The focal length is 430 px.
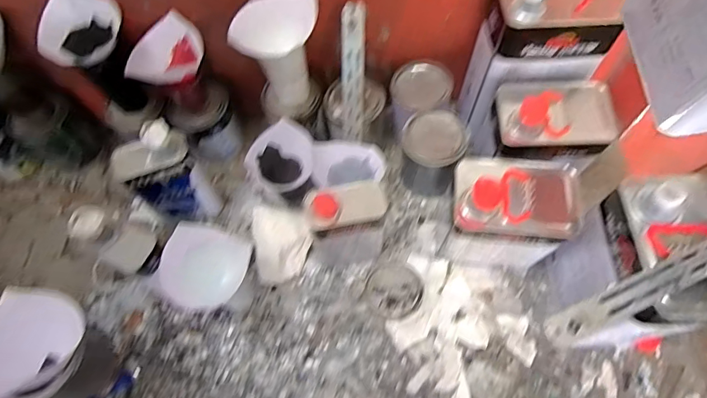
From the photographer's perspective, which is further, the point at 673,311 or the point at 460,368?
the point at 460,368

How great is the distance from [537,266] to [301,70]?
0.52 metres

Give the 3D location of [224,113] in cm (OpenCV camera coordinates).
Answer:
(-23.2, -15.3, 76.3)

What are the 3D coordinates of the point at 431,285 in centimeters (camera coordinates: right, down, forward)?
(12.7, 14.2, 69.5)

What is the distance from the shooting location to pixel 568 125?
62.9 cm

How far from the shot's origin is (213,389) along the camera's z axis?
0.66 metres

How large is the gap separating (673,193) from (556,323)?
0.20 m

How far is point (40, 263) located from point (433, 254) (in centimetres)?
69.1

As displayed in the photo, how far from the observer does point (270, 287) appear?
718 mm

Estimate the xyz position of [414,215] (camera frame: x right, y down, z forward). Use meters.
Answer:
(0.112, 0.030, 0.781)

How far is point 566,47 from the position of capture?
0.62 metres

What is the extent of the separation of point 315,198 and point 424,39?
354mm

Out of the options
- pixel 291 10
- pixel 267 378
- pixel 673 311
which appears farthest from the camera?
pixel 267 378

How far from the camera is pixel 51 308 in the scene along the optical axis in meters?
0.48

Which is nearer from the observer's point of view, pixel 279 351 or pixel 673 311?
pixel 673 311

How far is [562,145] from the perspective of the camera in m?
0.63

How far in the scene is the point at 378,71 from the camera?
0.79 m

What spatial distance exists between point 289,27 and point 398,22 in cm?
19.6

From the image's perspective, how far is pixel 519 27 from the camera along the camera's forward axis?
58.8cm

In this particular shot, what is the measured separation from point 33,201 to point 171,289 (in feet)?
1.39

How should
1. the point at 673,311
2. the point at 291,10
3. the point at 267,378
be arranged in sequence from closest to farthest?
the point at 673,311
the point at 291,10
the point at 267,378

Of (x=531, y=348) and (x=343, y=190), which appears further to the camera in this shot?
(x=531, y=348)

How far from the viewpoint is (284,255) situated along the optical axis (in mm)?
713
